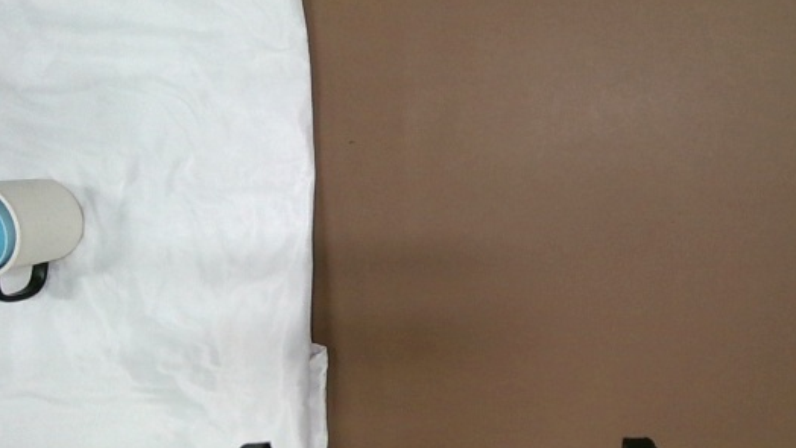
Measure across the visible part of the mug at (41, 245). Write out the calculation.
True size ≈ 11.8 cm
Edges: (41, 179), (41, 289)
Apparent size = 289 - 179 = 110 px
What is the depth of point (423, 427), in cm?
65.7
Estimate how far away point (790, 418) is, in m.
0.640
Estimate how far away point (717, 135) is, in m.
0.609
